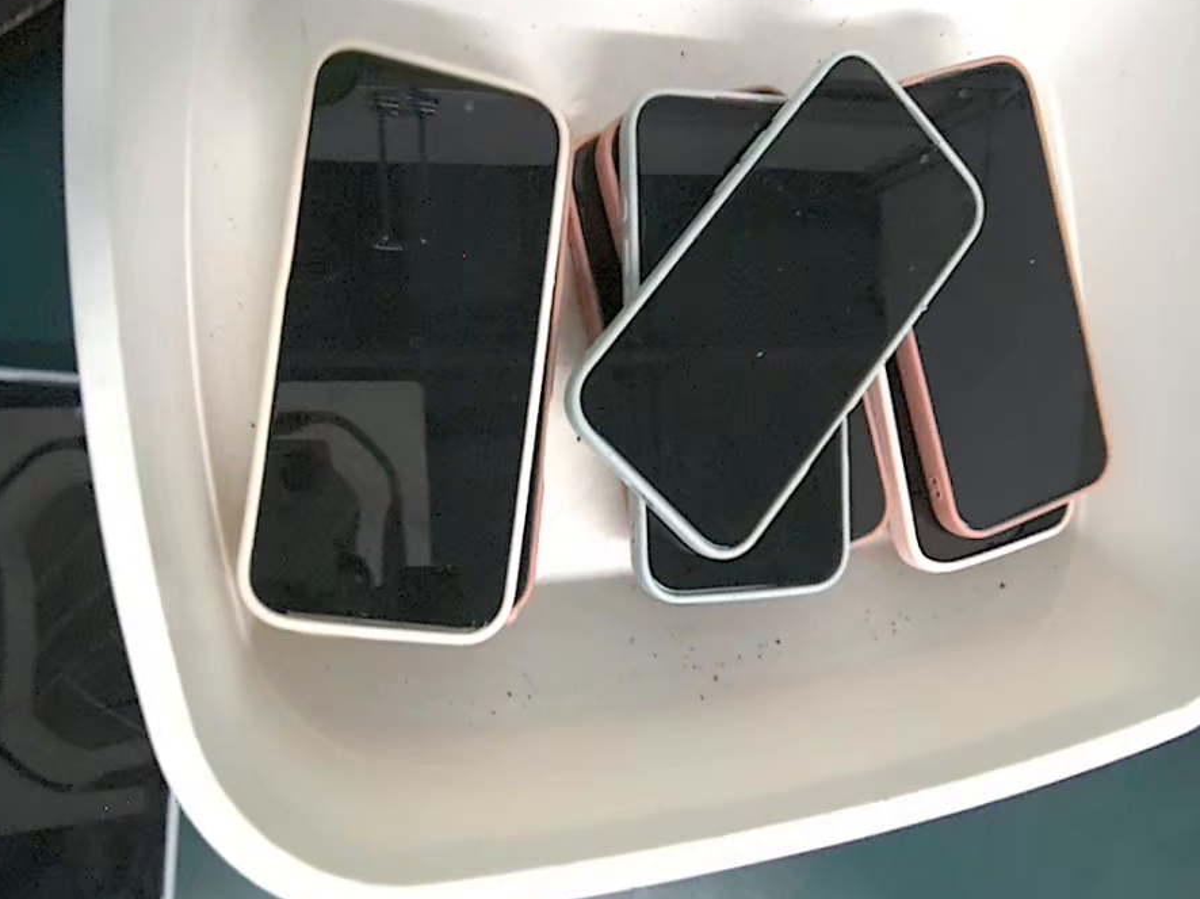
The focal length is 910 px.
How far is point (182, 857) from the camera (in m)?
0.265
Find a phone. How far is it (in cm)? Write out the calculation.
Pixel: (417, 287)
Endpoints: (371, 637), (453, 71)
Span in the image = √((453 - 371)² + (637 - 71)²) = 572 px
True span ≈ 14.8 cm
Distance = focal length × true span / span in the image = 910 × 14.8 / 572 = 23.5 cm
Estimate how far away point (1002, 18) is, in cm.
35.1
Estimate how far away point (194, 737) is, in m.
0.192
